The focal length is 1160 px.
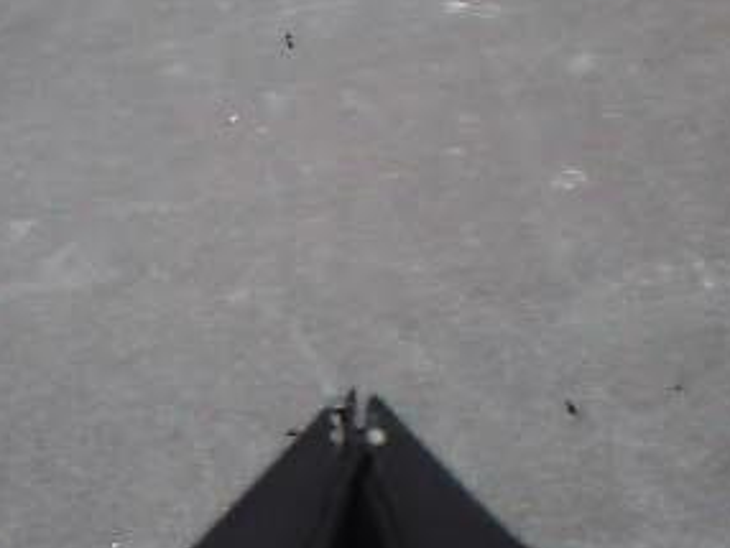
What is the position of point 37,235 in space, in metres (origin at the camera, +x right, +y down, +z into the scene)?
(-0.114, -0.013, 0.402)

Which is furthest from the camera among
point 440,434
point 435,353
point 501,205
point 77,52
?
point 77,52

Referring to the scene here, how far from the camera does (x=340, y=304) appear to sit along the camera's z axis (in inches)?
13.66

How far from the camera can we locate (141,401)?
0.324 meters

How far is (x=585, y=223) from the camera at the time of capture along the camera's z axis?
1.198 feet

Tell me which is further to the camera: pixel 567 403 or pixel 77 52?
pixel 77 52

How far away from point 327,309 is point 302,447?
8.98 inches

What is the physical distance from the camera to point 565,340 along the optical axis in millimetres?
321

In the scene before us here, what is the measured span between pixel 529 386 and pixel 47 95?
278 mm

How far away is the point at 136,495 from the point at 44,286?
10.5cm

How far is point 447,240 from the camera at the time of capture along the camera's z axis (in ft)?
1.204

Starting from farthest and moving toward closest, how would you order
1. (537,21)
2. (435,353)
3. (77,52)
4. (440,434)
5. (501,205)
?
(77,52) > (537,21) > (501,205) > (435,353) > (440,434)

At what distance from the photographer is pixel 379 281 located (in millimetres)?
354

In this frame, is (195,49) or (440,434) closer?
(440,434)

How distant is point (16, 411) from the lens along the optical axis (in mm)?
326

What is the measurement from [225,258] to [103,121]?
123 millimetres

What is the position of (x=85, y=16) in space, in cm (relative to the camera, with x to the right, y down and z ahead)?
(-13.7, -12.6, 56.0)

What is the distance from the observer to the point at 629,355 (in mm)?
313

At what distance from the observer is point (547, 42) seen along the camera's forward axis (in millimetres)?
472

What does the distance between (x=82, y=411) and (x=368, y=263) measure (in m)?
0.098

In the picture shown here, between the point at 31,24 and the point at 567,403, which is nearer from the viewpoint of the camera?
the point at 567,403

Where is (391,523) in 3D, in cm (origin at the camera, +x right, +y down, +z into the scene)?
(0.2, 2.1, 10.1)

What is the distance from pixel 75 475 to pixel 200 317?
0.218 ft
